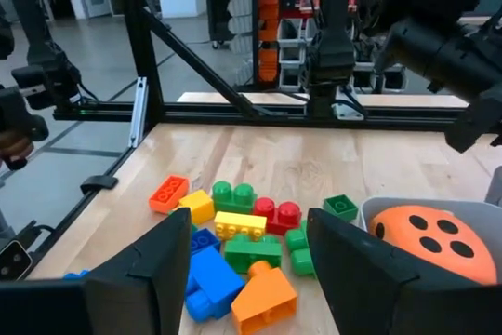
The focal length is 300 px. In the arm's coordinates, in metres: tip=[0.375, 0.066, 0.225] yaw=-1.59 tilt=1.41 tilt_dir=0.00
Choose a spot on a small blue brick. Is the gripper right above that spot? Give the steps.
Small blue brick: pixel (216, 284)
Spot straight below the gripper: below the picture
Offset right in the picture ≈ -0.034 m
Offset up in the picture ≈ 0.117 m
Picture right, in the arm's axes = (cos(yaw), sin(yaw)) = (cos(-1.59), sin(-1.59)) = (-0.019, -1.000)
Picture up, in the arm's axes = (-sin(yaw), cos(yaw)) = (1.000, -0.019)
Move = offset right × picture right + offset up × picture up = -0.034 × (-0.019, -1.000) + 0.117 × (1.000, -0.019) = (0.118, 0.032) m
New position = tip + move = (0.375, 0.066) + (0.118, 0.032) = (0.493, 0.098) m
Distance to move = √(0.118² + 0.032²) = 0.122 m
Lined up (within 0.02 m)? 0.122 ≥ 0.02, so no
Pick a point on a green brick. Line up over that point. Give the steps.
Green brick: pixel (234, 200)
Spot straight below the gripper: below the picture
Offset right in the picture ≈ -0.012 m
Offset up in the picture ≈ 0.257 m
Picture right, in the arm's axes = (cos(yaw), sin(yaw)) = (cos(-1.59), sin(-1.59)) = (-0.019, -1.000)
Picture up, in the arm's axes = (-sin(yaw), cos(yaw)) = (1.000, -0.019)
Move = offset right × picture right + offset up × picture up = -0.012 × (-0.019, -1.000) + 0.257 × (1.000, -0.019) = (0.257, 0.007) m
New position = tip + move = (0.375, 0.066) + (0.257, 0.007) = (0.632, 0.073) m
Distance to move = √(0.257² + 0.007²) = 0.257 m
Already lined up (within 0.02 m)? 0.257 ≥ 0.02, so no
